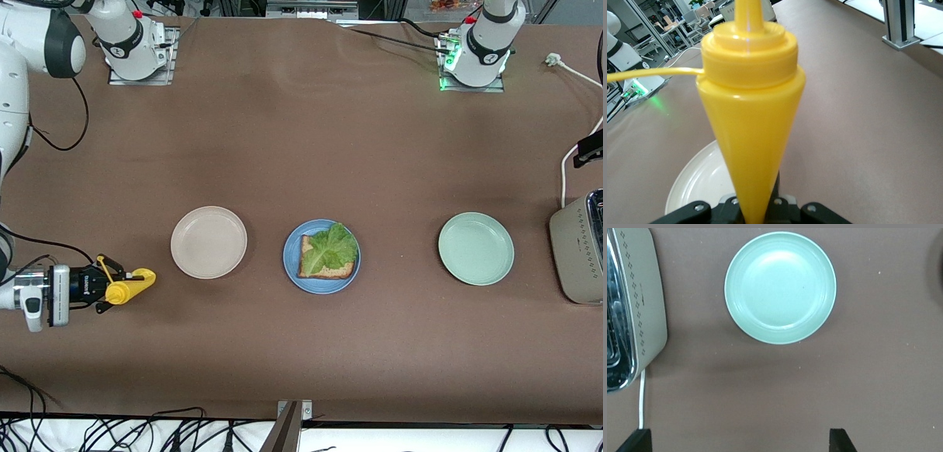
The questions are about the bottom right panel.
> Determine the physical width of the mint-green plate located at 780,288.
(A) 13.0 in (B) 7.9 in (C) 4.7 in
B
> Depth to the mint-green plate located at 780,288, please.
(A) 33.4 in (B) 9.0 in (C) 14.0 in (D) 21.6 in
D
